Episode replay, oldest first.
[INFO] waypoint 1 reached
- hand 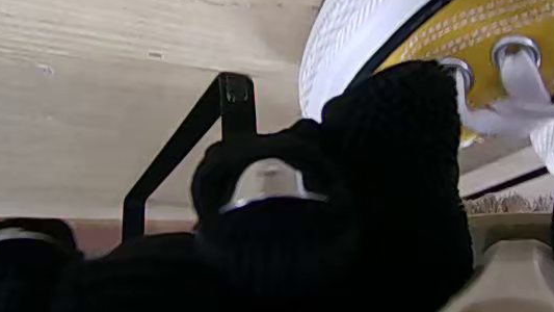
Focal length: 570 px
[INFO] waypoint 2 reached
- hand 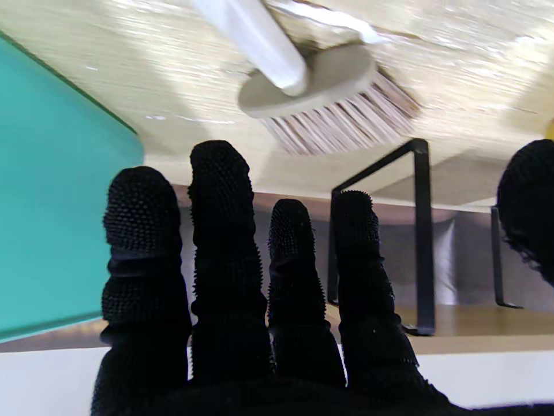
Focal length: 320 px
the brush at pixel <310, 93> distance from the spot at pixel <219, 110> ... 89 millimetres
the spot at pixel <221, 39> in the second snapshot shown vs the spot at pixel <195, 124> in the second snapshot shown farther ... the spot at pixel <195, 124> in the second snapshot shown
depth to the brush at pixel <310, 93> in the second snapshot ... 152 millimetres
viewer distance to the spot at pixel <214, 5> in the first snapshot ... 188 millimetres
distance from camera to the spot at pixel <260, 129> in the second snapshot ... 246 millimetres
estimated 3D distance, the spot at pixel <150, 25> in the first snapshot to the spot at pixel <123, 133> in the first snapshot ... 97 millimetres
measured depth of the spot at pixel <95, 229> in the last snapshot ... 214 millimetres
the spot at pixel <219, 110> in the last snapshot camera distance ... 220 millimetres
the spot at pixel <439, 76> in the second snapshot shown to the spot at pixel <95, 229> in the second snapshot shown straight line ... 232 millimetres
